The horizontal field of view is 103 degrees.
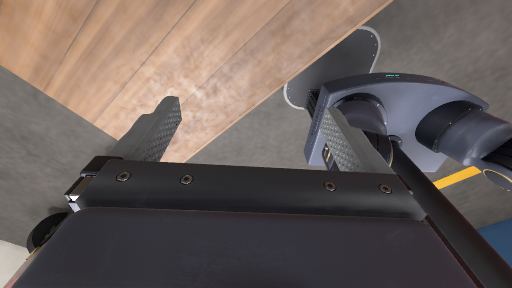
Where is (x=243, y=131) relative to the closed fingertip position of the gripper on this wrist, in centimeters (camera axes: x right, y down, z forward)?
(-9.9, -7.7, 151.5)

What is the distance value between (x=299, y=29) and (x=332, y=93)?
0.18 m

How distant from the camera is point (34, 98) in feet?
4.88

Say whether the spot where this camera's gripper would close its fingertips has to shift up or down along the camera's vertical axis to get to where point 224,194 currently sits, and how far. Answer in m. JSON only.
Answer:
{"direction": "down", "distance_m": 0.040}

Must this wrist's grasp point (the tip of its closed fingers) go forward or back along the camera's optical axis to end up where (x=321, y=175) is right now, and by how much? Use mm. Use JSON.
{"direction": "back", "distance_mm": 84}

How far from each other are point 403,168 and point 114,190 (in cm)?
65.8

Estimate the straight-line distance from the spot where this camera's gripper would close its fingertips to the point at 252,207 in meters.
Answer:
0.11

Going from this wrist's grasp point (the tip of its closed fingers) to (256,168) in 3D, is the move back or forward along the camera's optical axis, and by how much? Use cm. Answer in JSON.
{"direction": "back", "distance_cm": 8.4}

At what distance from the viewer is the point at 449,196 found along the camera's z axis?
7.226ft

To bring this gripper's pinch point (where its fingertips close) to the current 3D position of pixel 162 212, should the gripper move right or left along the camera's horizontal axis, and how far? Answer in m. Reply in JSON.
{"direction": "left", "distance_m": 0.025}

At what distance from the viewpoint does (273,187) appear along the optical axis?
7.1cm

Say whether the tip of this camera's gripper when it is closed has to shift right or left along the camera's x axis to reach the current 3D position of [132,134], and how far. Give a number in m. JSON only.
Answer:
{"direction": "left", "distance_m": 0.063}

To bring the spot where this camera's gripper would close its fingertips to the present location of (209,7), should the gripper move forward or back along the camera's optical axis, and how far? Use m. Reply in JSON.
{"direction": "forward", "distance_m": 0.277}

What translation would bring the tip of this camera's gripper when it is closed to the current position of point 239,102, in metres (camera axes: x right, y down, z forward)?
(-0.043, -0.091, 0.409)

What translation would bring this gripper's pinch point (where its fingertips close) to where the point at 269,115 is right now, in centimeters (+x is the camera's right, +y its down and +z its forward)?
(10.6, -19.5, 143.0)

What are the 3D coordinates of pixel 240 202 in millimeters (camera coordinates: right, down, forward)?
(-5, 18, 65)

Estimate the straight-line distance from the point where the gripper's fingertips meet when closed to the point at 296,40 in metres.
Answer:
0.40

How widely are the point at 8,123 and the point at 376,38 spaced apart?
2621 millimetres

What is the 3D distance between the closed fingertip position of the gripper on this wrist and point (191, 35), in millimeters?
407

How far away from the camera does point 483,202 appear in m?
2.27
